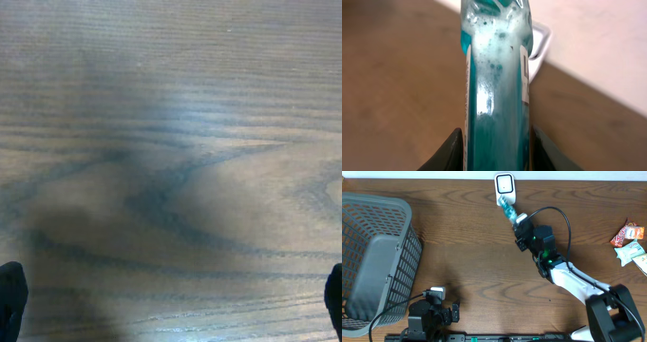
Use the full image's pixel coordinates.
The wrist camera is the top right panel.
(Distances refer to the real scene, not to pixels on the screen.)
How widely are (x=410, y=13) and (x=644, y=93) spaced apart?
0.59 m

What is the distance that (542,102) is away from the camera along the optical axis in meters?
0.32

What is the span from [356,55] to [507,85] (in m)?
0.34

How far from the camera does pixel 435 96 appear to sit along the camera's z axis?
0.890ft

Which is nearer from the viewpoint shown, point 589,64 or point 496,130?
point 496,130

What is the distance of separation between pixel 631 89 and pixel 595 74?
76 mm

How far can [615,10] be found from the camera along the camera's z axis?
0.877 ft

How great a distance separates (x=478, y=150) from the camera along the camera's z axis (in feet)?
0.23

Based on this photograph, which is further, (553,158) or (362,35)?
(362,35)

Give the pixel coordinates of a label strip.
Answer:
[524, 75]

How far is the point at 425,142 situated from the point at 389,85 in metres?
0.13

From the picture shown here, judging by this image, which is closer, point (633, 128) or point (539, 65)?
point (539, 65)

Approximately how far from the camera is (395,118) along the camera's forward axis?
0.761ft

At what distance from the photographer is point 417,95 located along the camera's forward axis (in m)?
0.27

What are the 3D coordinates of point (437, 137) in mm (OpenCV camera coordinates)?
(-83, 79, 229)

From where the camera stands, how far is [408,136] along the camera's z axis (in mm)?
220

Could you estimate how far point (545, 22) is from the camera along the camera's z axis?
34.0cm

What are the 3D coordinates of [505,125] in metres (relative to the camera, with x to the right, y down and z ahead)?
(0.006, 0.019, 0.071)
